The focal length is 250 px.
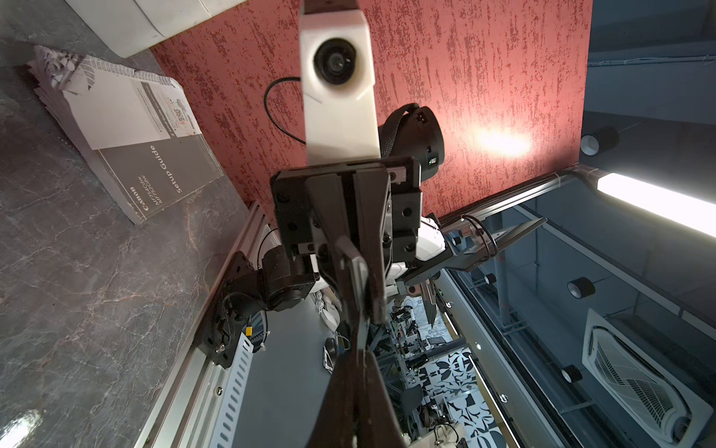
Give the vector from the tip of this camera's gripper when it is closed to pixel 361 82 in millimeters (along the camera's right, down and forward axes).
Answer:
(3, -119, 37)

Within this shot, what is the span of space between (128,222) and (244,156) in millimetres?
361

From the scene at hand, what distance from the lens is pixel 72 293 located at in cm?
22.4

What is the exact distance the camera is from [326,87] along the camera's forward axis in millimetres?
133

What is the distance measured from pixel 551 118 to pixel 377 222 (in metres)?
0.824

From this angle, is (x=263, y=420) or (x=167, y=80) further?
(x=167, y=80)

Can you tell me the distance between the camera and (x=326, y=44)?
119mm

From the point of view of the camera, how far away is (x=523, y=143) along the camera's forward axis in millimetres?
719

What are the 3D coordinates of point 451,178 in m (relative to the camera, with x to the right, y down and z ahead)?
(0.283, -0.120, 0.739)

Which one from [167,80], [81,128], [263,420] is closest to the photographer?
[81,128]

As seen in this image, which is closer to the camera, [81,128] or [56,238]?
[56,238]

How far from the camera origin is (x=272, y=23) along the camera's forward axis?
1.713 feet

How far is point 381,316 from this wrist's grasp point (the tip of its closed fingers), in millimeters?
19

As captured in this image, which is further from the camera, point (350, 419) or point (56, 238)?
point (56, 238)

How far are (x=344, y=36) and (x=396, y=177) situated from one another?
0.273ft

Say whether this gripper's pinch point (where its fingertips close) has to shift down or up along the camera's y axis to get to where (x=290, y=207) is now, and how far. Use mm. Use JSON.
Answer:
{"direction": "up", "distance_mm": 59}

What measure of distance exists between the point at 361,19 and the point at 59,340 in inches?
12.40

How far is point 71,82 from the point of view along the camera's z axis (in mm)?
264

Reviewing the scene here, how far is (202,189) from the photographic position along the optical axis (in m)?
0.468

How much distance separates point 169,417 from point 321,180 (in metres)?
0.304

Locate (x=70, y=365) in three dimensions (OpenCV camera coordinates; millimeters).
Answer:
(-233, 110, 205)

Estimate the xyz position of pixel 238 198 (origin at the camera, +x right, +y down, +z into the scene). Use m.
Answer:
(-0.274, -0.053, 0.592)

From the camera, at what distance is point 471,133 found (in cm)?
68.6

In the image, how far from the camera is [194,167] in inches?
17.79

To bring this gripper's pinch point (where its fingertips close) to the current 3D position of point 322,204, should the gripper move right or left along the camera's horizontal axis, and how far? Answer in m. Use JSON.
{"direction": "left", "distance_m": 0.018}

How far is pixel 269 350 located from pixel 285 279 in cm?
20.6

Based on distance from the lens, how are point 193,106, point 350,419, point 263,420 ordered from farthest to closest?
point 193,106 > point 263,420 > point 350,419
